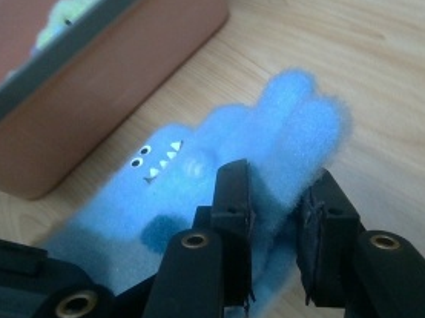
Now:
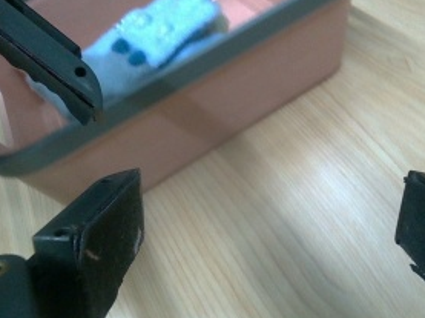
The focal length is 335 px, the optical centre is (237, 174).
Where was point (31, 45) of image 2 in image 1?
moved
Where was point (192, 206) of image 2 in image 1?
[121, 165]
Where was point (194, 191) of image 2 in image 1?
[121, 152]
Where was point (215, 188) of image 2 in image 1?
[138, 144]
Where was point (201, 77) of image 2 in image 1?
[89, 44]
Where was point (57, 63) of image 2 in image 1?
moved
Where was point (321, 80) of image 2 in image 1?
[214, 33]
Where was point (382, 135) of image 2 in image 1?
[270, 64]
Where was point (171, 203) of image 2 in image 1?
[103, 167]
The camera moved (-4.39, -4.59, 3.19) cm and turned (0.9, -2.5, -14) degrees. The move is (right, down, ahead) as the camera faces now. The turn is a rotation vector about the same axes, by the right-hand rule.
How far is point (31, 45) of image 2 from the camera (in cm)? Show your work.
Same point in image 1: it moved, so can't triangulate
Estimated depth ≈ 9.5 cm
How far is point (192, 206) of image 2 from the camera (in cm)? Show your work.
Same point in image 1: (121, 165)
Lens distortion: small
With the camera's turn undone = (121, 165) rotated by (-0.9, 2.5, 14) degrees = (142, 145)
Parallax in y = 145 - 206 = -61 px
Pixels from centre = 145 - 174 = -29 px
Depth = (focal length · move down - pixels from centre · move ahead) / parallax = (335 · (-4.59) - (-29) · 3.19) / (-61) = (-1537.65 - (-92.51)) / (-61) = -1445.14 / (-61) = 23.7 cm
